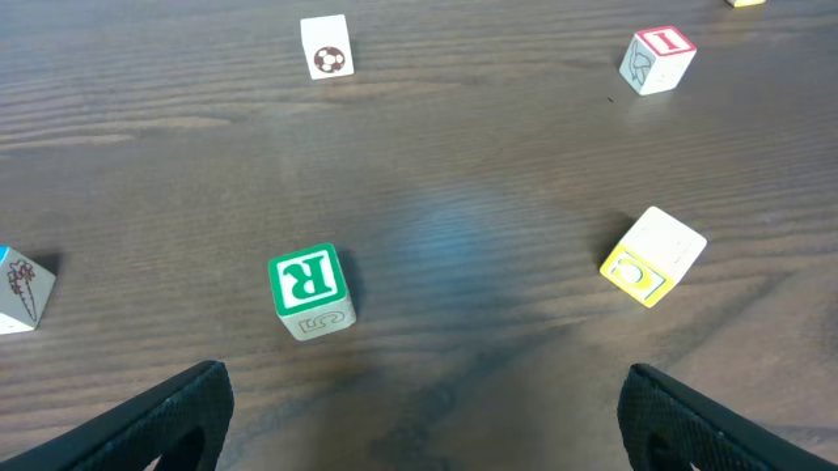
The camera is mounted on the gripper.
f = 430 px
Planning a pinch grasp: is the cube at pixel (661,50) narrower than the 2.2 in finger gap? yes
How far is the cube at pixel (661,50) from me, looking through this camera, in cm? 27.0 cm
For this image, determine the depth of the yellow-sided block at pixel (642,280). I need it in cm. 19.8 cm
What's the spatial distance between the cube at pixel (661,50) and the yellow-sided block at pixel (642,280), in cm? 16.6 cm
